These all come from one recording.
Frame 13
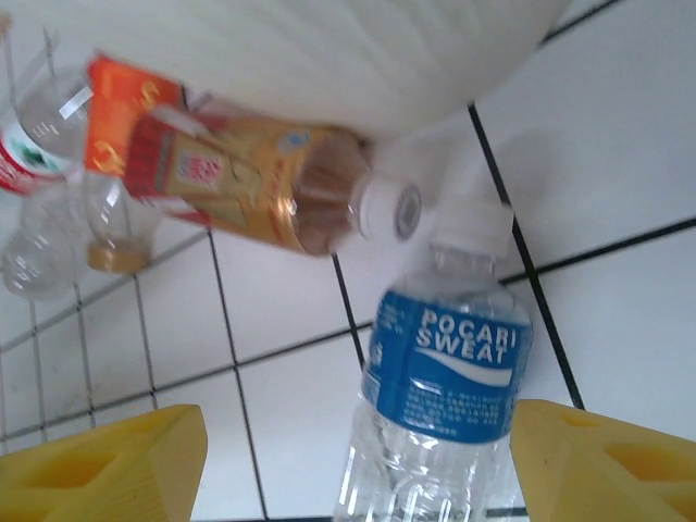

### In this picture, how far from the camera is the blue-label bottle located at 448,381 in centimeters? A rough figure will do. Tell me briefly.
Its depth is about 15 cm.

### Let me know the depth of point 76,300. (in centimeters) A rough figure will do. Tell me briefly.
That's 42 cm.

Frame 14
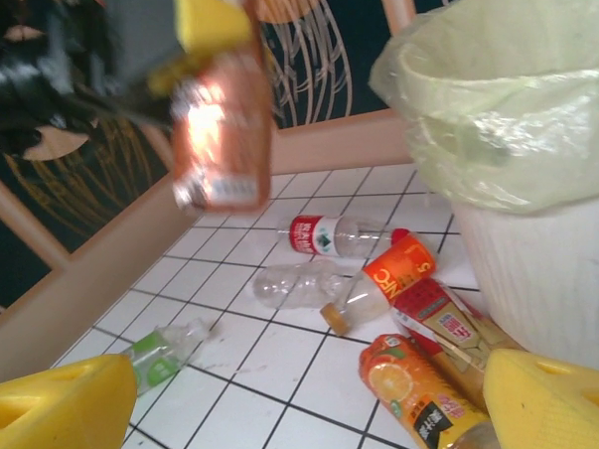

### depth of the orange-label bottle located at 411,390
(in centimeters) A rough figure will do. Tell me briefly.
About 34 cm from the camera.

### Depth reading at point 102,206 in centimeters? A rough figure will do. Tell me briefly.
86 cm, roughly.

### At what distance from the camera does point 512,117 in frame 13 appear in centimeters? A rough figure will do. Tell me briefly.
I'd estimate 20 cm.

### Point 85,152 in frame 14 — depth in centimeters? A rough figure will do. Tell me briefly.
I'd say 83 cm.

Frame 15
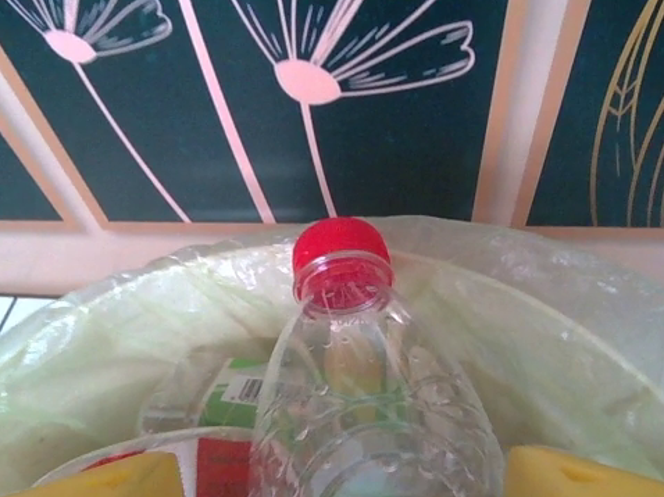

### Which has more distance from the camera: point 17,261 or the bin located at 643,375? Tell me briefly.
Point 17,261, I'd say.

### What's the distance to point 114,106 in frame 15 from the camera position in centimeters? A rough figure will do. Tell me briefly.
It's roughly 38 cm from the lens.

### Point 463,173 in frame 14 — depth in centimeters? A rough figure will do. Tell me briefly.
25 cm.

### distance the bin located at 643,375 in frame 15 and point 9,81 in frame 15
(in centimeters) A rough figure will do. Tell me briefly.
Roughly 40 cm.

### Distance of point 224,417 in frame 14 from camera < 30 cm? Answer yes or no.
no

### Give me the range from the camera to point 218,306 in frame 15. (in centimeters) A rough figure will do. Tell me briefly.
Point 218,306 in frame 15 sits about 20 cm away.

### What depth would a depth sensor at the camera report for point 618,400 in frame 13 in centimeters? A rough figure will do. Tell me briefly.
Its depth is about 17 cm.

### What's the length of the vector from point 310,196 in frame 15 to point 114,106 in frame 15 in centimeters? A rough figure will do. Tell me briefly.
Straight line: 15 cm.

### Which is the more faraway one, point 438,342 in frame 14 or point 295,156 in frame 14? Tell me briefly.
Point 295,156 in frame 14 is the more distant one.

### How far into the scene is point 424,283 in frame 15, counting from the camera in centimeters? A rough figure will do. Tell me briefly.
About 19 cm.

